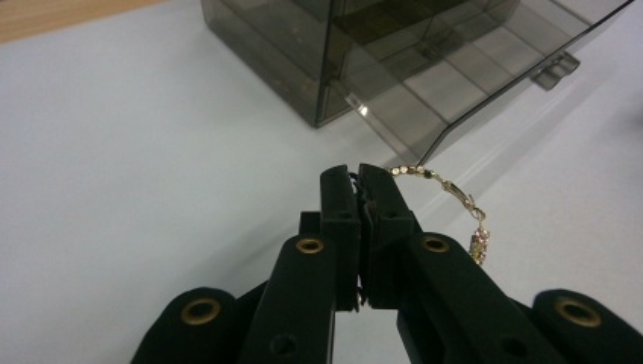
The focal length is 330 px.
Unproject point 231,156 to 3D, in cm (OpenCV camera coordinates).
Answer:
(-5.2, -1.5, 18.9)

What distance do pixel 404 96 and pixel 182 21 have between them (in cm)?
19.8

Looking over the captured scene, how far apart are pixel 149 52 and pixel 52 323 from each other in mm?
178

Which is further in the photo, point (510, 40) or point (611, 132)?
point (510, 40)

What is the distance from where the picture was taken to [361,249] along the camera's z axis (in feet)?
0.281

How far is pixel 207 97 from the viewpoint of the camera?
212 mm

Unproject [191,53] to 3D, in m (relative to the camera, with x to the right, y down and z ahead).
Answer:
(-0.092, -0.092, 0.233)

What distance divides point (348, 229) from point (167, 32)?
23.8cm

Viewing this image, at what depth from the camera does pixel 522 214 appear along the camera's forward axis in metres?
0.190

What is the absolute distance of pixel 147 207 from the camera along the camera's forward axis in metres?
0.167

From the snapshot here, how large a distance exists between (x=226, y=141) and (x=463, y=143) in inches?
5.93

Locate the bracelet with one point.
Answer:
(448, 190)

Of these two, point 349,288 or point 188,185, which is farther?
point 188,185

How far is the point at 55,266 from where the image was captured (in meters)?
0.147

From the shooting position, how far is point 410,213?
82mm

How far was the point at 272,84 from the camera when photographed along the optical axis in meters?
0.218

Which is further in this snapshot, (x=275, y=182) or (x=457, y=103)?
(x=457, y=103)

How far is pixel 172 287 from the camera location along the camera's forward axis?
0.485 feet
